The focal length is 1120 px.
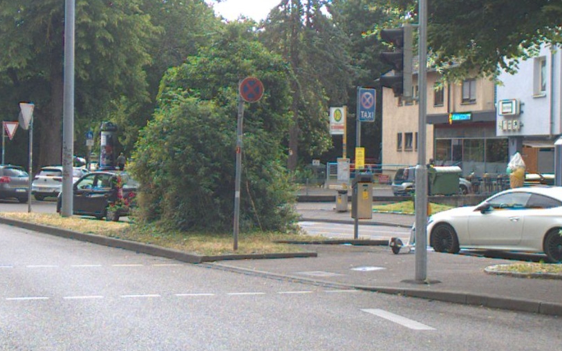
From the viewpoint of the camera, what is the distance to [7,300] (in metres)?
12.4

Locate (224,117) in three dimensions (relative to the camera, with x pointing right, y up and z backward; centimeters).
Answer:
(-115, 112, -2241)

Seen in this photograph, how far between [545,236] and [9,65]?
33523mm

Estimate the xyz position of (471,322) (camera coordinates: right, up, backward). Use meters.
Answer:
(1.95, -1.43, -11.64)

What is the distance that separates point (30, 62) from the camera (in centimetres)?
5535

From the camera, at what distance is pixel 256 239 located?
829 inches

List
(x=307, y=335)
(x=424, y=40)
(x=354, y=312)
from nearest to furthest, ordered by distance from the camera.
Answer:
(x=307, y=335), (x=354, y=312), (x=424, y=40)

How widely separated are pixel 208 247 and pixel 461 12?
5.81 metres

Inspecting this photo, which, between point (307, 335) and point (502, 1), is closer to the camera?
point (307, 335)

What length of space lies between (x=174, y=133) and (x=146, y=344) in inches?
509

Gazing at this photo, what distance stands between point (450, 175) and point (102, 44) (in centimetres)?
1690

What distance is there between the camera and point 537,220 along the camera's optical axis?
73.1 feet

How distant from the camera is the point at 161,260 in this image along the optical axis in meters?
19.0

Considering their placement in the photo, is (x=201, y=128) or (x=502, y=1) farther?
(x=201, y=128)

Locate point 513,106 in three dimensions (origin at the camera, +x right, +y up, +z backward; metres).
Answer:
(8.65, 2.48, -42.26)

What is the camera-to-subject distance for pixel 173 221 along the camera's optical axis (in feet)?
75.5

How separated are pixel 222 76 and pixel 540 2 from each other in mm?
8520

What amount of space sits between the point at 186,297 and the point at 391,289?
2.76 meters

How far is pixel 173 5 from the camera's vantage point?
6601cm

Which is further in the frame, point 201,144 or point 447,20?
point 201,144

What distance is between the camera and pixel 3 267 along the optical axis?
55.8 ft

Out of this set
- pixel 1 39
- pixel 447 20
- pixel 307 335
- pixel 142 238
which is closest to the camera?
pixel 307 335

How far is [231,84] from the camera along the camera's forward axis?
23.1 metres
